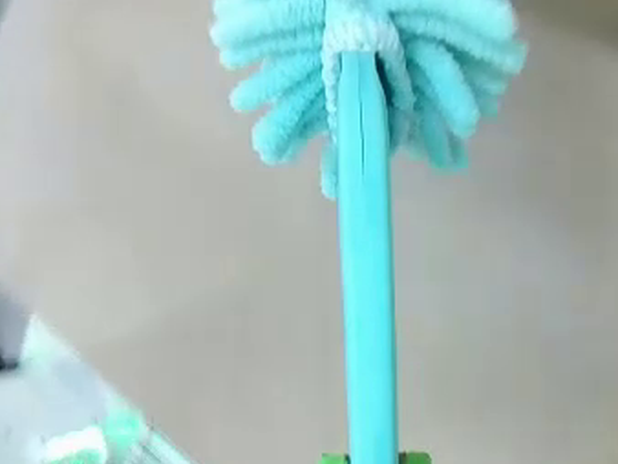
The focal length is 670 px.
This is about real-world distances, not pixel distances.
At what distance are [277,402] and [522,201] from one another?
0.24 m

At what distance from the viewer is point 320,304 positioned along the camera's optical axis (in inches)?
18.68

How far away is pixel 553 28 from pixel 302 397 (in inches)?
12.15

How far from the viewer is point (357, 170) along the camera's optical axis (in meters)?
0.12

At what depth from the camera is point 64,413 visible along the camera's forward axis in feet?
2.48

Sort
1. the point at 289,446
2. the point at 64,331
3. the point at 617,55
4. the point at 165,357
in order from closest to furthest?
the point at 617,55 < the point at 289,446 < the point at 165,357 < the point at 64,331

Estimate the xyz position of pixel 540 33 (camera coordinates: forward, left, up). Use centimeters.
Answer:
(38.9, -14.2, 12.6)

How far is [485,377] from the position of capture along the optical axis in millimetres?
398

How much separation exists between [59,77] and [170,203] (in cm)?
23.9

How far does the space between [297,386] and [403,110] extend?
377 mm

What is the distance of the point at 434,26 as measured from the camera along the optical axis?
0.13 metres

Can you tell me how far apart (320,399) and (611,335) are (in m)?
0.21

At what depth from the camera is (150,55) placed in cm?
59.6

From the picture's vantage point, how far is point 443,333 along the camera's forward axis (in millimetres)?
417

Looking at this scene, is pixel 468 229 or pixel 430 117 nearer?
pixel 430 117

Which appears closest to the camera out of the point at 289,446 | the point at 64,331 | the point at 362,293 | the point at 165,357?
the point at 362,293

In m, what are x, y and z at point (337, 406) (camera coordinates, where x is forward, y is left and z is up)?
(0.461, -0.020, -0.123)

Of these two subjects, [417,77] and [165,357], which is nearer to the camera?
[417,77]

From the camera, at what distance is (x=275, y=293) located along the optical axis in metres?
0.50

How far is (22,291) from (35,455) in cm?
19.7

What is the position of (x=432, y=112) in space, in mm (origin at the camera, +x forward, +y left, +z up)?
(139, -26, 26)

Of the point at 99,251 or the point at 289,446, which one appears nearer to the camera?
the point at 289,446

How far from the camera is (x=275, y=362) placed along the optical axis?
1.627 feet
